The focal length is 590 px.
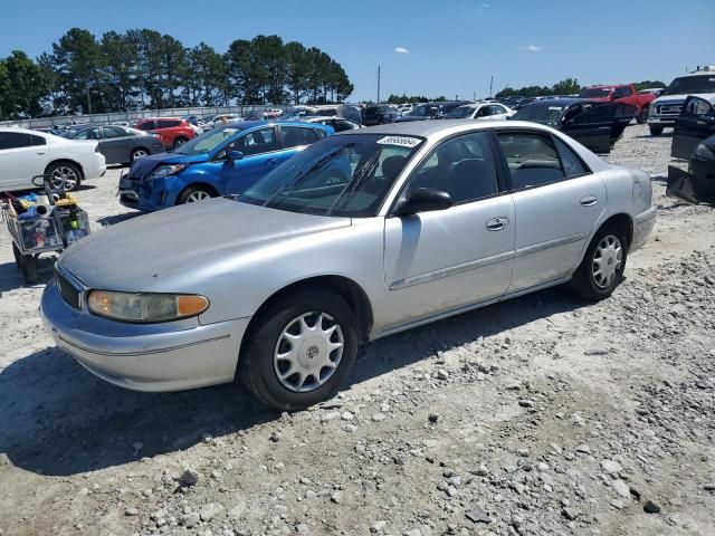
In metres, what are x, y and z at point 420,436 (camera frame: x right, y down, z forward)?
(0.34, 0.91, 3.18)

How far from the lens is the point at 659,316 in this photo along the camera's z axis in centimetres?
472

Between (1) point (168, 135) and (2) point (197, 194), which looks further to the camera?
(1) point (168, 135)

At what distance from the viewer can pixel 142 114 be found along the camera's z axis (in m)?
54.2

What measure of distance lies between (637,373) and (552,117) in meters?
11.6

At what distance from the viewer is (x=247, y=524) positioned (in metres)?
2.56

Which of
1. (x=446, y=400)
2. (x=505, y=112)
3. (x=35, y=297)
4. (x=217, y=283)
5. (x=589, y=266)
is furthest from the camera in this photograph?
(x=505, y=112)

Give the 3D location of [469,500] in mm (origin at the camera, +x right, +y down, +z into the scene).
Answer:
(510, 1057, 2670)

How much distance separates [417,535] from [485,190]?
2.42m

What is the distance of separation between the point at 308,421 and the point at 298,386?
202 mm

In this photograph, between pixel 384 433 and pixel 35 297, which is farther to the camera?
pixel 35 297

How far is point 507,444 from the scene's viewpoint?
3074 millimetres

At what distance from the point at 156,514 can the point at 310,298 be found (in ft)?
4.26

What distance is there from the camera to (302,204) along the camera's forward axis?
12.6 ft

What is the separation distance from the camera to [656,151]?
16.2 meters

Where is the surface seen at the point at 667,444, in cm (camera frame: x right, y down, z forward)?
(161, 92, 306)

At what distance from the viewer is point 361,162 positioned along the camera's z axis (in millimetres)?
3967

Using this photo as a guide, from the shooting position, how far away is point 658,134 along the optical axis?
68.8 ft

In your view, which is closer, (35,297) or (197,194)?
(35,297)

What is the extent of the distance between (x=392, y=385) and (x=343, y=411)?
43cm

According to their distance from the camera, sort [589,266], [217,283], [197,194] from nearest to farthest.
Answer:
[217,283]
[589,266]
[197,194]

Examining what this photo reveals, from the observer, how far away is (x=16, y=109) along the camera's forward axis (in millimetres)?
74688

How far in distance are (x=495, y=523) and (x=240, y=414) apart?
5.19ft
